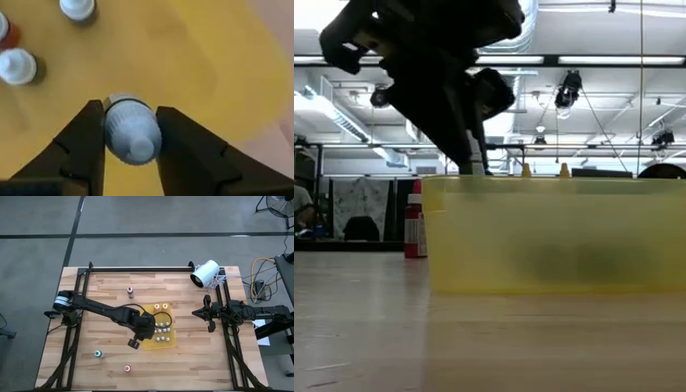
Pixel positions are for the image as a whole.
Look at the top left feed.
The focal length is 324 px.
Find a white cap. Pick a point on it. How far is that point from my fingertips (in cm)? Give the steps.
Where the fingertips would meet: at (134, 117), depth ≈ 11.0 cm
White cap: at (130, 115), depth ≈ 9.2 cm
Forward = object depth − fingertip depth = 9.2 − 11.0 = -1.8 cm
Right of the fingertips ≈ -0.3 cm
Down from the fingertips ≈ -0.3 cm
Straight-line distance = √(forward² + right² + down²) = √((-1.8)² + (-0.3)² + (-0.3)²) = 1.8 cm
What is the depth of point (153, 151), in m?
0.089
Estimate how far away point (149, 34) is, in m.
0.195
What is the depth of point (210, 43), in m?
0.194
